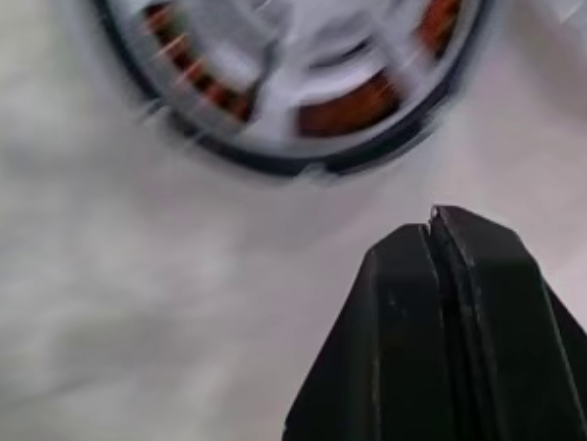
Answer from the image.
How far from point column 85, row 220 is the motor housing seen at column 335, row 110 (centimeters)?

5.9 cm

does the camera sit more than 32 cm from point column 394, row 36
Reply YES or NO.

NO

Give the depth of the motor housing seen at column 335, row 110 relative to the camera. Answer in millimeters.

159 mm

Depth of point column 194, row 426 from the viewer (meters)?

0.198 m

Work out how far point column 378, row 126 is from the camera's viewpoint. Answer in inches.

6.4 in

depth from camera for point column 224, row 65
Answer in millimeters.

152 mm

